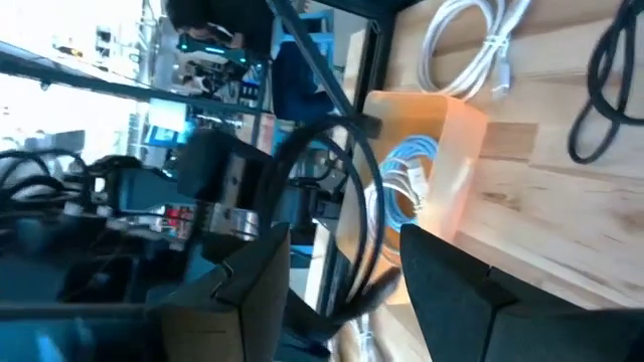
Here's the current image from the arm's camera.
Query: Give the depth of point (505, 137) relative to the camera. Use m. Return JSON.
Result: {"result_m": 0.351}
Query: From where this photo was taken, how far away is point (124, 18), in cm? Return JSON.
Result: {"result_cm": 324.6}
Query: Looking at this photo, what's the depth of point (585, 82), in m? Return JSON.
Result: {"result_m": 0.282}
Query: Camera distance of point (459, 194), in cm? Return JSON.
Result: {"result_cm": 37.9}
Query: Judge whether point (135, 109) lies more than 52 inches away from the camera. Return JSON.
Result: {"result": true}
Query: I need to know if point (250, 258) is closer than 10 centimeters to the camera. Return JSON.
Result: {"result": true}
